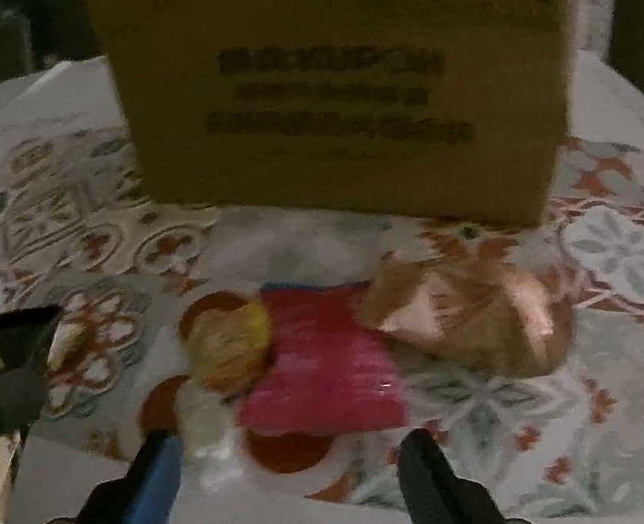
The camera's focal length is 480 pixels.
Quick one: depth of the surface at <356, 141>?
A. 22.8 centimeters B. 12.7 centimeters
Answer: A. 22.8 centimeters
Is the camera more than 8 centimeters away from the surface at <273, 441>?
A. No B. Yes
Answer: B. Yes
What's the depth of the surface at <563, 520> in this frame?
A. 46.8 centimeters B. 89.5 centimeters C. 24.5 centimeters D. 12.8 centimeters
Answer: D. 12.8 centimeters
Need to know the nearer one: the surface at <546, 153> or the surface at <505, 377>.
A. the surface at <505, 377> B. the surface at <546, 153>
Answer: A. the surface at <505, 377>
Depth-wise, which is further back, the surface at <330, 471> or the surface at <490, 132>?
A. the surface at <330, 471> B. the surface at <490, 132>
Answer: B. the surface at <490, 132>
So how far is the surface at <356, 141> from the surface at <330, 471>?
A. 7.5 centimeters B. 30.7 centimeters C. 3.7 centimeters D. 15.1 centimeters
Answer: D. 15.1 centimeters
